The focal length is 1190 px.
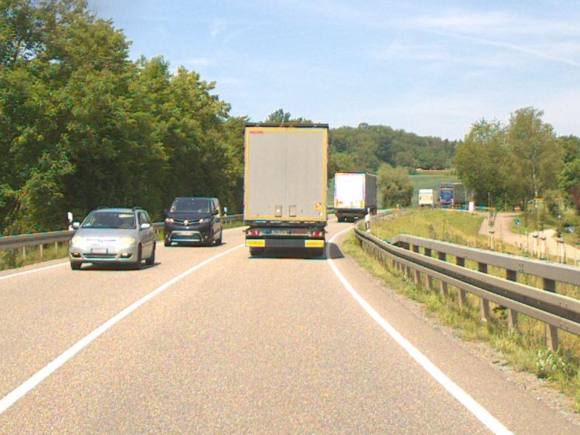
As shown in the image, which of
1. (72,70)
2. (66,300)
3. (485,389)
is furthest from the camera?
(72,70)

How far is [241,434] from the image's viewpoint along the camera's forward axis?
8.29m

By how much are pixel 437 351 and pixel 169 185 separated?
6621cm

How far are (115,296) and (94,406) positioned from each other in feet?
38.5

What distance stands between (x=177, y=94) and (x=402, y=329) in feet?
186

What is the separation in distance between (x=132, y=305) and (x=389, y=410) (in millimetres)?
10430

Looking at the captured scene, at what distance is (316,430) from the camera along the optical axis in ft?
27.7

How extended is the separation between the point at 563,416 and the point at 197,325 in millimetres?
7523

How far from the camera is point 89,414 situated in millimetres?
8953

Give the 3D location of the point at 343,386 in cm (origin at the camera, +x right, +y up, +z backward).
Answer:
(48, -142, -1055)

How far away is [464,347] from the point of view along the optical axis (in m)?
13.8

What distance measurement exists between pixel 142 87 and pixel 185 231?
87.0ft

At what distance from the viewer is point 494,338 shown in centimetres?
1439

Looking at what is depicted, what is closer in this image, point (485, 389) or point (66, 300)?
point (485, 389)

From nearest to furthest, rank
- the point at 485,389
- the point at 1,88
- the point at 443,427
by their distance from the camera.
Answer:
1. the point at 443,427
2. the point at 485,389
3. the point at 1,88

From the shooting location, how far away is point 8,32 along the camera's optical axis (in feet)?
173

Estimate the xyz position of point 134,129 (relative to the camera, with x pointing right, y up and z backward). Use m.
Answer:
(-7.84, 4.23, -60.10)

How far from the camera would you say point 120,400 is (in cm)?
967

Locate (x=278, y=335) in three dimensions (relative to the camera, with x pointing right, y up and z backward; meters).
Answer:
(-0.14, -1.38, -14.63)

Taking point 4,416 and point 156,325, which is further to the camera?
point 156,325

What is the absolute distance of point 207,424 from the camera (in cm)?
867

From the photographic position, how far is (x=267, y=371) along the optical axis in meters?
11.5

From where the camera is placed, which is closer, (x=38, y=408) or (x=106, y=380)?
(x=38, y=408)
